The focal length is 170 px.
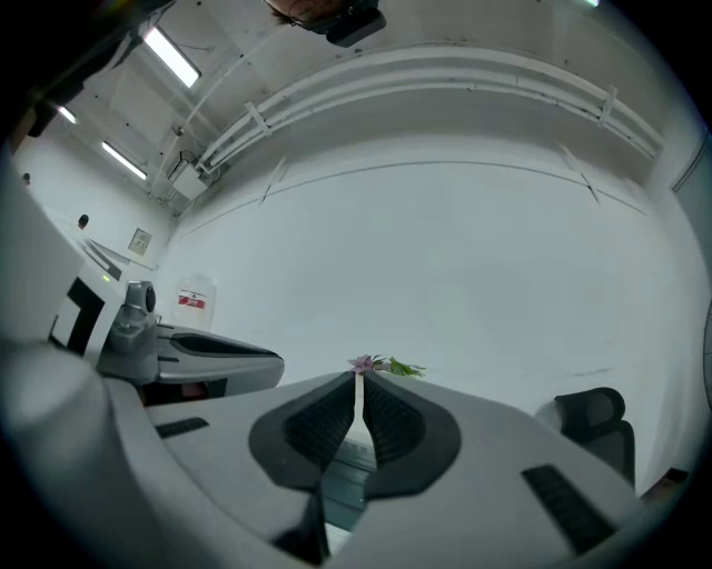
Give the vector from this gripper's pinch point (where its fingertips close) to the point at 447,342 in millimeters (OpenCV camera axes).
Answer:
(313, 133, 420)

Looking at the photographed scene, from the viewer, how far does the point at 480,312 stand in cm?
52.0

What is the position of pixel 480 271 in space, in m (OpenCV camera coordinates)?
(0.464, -0.067, 0.562)

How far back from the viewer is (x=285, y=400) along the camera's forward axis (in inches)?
2.51

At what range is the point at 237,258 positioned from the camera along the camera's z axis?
1087mm

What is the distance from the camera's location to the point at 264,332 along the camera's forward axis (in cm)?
78.7

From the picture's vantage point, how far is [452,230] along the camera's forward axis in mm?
651

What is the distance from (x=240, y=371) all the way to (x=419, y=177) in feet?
3.522

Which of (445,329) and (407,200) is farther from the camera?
(407,200)

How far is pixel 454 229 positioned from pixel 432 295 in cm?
32.0

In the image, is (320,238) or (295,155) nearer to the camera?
(320,238)

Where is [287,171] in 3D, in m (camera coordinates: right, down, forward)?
(-0.670, -1.101, 1.312)

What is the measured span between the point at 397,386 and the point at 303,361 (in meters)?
0.695

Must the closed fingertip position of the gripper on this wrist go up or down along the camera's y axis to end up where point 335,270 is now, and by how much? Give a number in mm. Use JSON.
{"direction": "up", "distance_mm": 138}

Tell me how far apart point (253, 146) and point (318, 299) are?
2.887m

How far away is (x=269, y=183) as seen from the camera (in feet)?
4.294

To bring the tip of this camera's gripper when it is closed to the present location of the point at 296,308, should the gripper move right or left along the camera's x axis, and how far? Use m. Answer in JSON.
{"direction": "left", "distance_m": 0.292}

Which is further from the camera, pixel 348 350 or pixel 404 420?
pixel 348 350

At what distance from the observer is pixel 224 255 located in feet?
3.892

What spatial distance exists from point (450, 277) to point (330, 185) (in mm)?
936

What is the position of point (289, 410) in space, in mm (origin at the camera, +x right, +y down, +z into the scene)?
(-28, 50, 57)

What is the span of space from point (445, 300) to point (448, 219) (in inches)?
14.97

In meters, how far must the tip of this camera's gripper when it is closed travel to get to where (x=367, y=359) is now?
0.225

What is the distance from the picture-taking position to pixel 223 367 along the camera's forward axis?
0.086 metres

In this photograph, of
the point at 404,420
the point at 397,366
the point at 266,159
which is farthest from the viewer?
the point at 266,159

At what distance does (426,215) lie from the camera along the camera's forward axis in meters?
0.714

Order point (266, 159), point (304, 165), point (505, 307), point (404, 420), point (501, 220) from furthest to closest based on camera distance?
1. point (266, 159)
2. point (304, 165)
3. point (501, 220)
4. point (505, 307)
5. point (404, 420)
